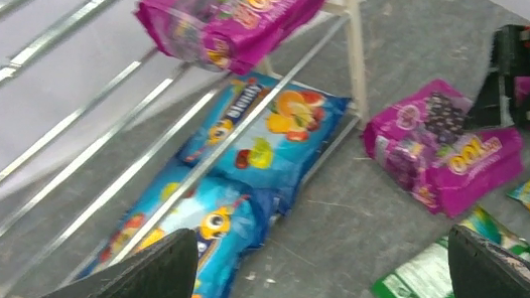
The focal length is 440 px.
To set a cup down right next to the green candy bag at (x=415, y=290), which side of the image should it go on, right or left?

right

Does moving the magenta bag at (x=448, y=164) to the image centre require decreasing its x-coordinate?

yes

